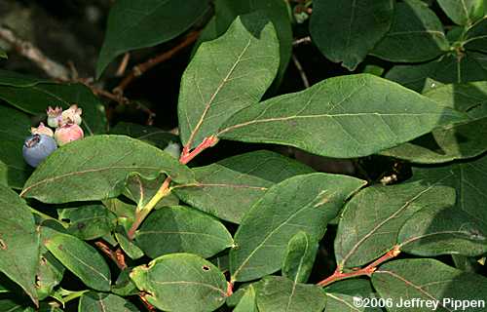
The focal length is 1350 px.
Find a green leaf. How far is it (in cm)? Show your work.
Pixel: (340, 117)
Edge pixels: (221, 127), (459, 113)
Apparent size = √((459 − 221)² + (127 − 113)²) = 238 px
True size ≈ 5.2 cm
Distance = focal length × true size / apparent size = 1350 × 5.2 / 238 = 29.5 cm
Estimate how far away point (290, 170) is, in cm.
30.6
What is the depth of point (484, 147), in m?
0.328
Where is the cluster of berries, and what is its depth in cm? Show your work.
Pixel: (51, 137)
Edge pixels: (24, 159), (80, 109)
Apparent size = √((80 − 24)² + (159 − 109)²) = 75 px
True size ≈ 1.7 cm
Distance = focal length × true size / apparent size = 1350 × 1.7 / 75 = 30.6 cm
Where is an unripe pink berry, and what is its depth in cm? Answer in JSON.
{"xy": [68, 134], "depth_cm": 31.5}
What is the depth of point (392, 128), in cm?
28.9
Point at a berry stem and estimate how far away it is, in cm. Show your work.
Pixel: (359, 271)
Edge pixels: (318, 285), (399, 253)
Apparent size = √((399 − 318)² + (285 − 253)²) = 87 px
True size ≈ 1.9 cm
Distance = focal length × true size / apparent size = 1350 × 1.9 / 87 = 29.5 cm
